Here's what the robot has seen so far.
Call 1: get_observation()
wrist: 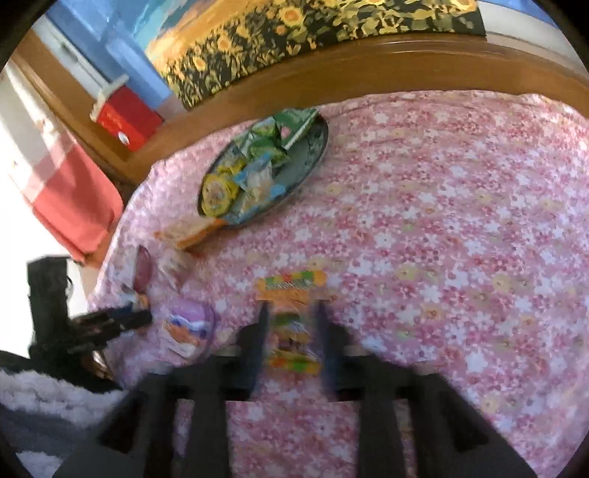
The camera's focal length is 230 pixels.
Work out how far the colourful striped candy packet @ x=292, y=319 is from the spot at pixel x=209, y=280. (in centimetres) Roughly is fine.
roughly 10 cm

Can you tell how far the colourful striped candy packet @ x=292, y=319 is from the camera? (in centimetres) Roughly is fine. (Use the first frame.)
roughly 13 cm

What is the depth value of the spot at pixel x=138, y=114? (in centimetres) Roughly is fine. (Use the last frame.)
roughly 46 cm

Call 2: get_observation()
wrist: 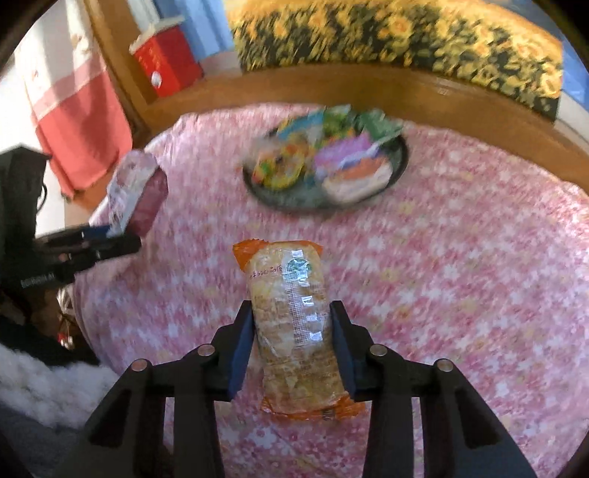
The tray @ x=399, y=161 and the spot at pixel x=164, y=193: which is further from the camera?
the tray @ x=399, y=161

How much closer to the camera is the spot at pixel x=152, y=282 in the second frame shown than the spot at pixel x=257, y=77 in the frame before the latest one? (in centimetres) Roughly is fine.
5 cm

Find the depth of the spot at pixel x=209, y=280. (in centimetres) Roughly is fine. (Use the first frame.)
roughly 20 cm

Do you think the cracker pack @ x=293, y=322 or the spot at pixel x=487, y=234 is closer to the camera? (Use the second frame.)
the cracker pack @ x=293, y=322

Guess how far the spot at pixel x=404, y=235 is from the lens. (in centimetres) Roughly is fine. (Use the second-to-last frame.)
roughly 14 cm

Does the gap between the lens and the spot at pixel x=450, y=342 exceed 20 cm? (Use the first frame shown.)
no

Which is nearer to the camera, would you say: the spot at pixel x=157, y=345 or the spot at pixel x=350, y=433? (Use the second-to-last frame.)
the spot at pixel x=350, y=433

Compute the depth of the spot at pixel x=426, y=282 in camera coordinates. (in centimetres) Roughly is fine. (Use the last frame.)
roughly 14 cm

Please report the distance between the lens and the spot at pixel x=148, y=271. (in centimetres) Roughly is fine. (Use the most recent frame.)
roughly 20 cm

